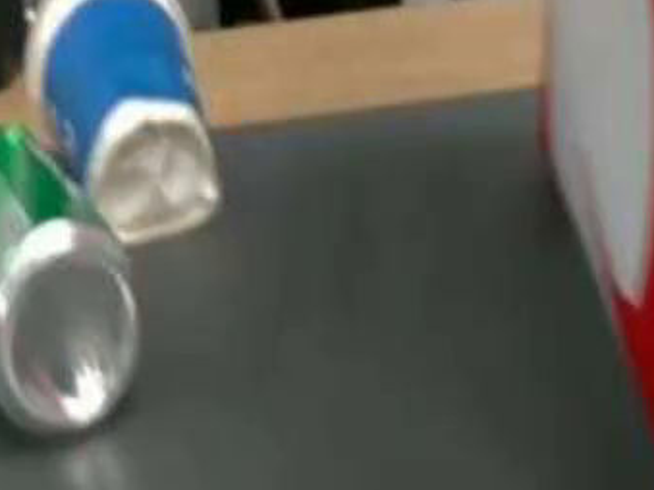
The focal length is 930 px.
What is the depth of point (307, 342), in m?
0.365
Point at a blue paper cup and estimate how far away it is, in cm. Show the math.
Pixel: (109, 70)
Edges: (47, 114), (194, 84)
Size in the image = √((194 - 47)² + (114 - 84)²) = 150 px
Physical size ≈ 8.1 cm
Distance = focal length × physical size / size in the image = 930 × 8.1 / 150 = 50.2 cm
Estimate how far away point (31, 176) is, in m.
0.375
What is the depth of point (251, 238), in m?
0.448
